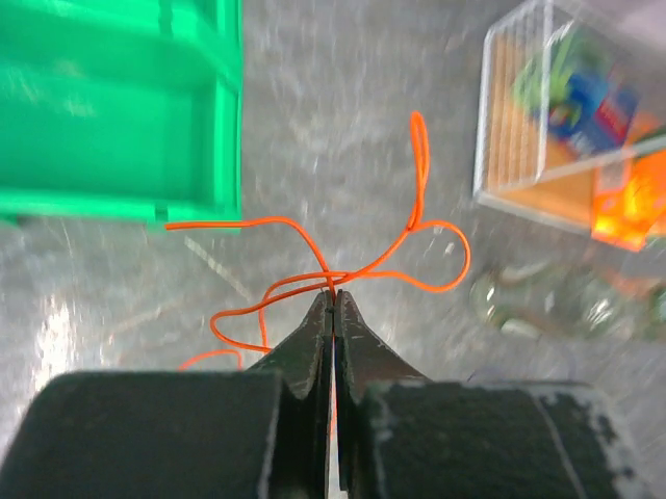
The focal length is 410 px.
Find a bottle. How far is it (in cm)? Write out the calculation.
Location: (544, 298)
Edge pixels: (567, 334), (569, 265)
Size in the image = sqrt((569 - 567)^2 + (334 - 265)^2) = 69 px
True size ≈ 5.9 cm
Depth = focal length * true size / size in the image = 410 * 5.9 / 69 = 35.1 cm
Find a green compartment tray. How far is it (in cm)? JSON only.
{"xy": [121, 90], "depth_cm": 29.7}
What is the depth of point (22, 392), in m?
0.260
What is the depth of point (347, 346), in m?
0.095
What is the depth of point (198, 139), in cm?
31.2
